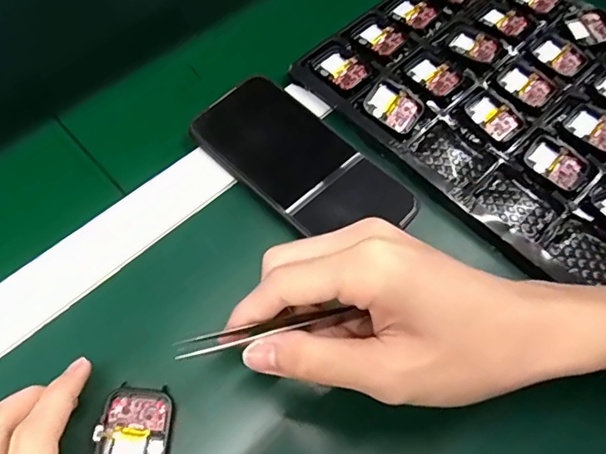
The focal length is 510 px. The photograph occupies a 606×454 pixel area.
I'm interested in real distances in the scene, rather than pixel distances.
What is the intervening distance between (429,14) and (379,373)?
1.111 ft

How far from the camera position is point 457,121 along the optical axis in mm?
397

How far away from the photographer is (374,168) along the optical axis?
0.36 meters

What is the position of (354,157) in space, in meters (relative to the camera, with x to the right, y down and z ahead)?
(0.037, -0.051, 0.368)

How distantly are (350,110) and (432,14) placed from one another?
0.439 ft

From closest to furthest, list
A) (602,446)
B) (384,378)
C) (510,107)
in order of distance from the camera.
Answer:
1. (384,378)
2. (602,446)
3. (510,107)

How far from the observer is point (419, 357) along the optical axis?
22.3 cm

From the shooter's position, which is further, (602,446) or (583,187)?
(583,187)

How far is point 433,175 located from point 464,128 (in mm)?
59

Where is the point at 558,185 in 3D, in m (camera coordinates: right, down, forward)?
(0.184, -0.031, 0.375)

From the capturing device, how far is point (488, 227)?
13.77 inches

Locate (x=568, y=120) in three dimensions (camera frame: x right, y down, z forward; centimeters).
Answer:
(20.7, -8.4, 40.5)

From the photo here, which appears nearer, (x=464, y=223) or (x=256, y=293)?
(x=256, y=293)

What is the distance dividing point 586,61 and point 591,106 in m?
0.05

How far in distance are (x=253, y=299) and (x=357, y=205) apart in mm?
133

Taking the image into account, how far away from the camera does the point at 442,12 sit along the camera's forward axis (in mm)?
450

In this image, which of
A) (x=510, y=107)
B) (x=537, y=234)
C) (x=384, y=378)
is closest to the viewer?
(x=384, y=378)

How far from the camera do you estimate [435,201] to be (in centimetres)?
36.6

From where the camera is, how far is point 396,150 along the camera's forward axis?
1.213 ft

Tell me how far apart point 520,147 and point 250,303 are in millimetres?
256

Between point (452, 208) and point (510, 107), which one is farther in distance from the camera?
point (510, 107)

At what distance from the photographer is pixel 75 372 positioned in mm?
259

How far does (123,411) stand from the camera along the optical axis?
280 millimetres
